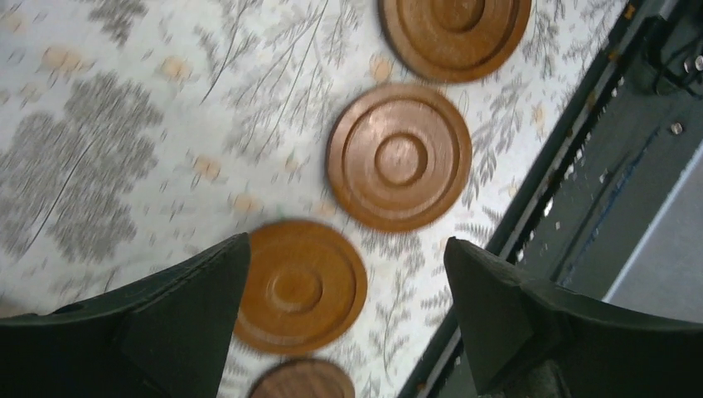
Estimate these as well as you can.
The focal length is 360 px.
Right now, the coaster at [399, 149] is 5.0 inches from the gripper tips.
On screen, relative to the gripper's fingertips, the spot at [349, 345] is lower.
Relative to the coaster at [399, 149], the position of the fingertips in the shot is lower.
